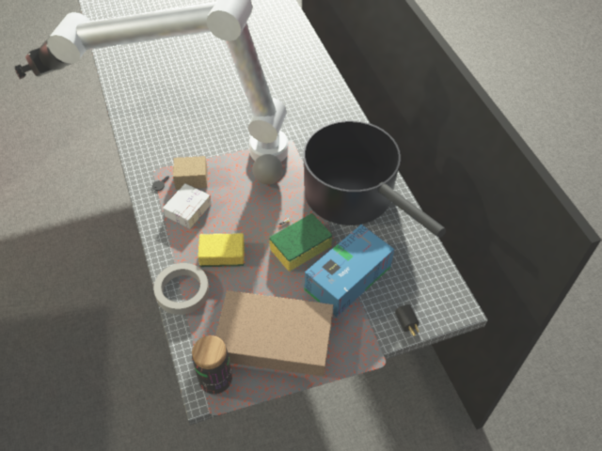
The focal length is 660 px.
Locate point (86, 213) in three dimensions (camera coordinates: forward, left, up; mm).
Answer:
(2291, 750, 41)

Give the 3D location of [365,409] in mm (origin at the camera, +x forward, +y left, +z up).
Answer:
(1871, -183, -524)

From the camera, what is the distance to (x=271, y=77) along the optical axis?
5.479 ft

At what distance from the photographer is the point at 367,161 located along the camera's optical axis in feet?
4.882

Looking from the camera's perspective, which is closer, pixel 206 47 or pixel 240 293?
pixel 240 293

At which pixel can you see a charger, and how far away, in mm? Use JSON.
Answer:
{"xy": [407, 318], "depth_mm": 1220}

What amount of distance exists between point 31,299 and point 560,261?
5.240 feet

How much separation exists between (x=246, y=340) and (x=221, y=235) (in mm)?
248

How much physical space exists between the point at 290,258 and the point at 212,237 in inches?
6.58

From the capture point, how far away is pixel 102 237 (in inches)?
87.82

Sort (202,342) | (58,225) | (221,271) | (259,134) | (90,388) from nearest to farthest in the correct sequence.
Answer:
(202,342)
(221,271)
(259,134)
(90,388)
(58,225)

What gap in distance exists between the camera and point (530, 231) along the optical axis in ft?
4.253

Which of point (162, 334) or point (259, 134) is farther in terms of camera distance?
point (162, 334)

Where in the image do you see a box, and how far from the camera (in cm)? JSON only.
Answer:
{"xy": [187, 206], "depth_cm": 137.6}

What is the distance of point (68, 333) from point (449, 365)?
1149 mm

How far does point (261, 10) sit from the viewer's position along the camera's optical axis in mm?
1840

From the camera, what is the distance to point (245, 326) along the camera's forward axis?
46.87 inches

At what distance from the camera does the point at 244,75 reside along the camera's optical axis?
1314 mm

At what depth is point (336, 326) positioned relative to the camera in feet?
4.071
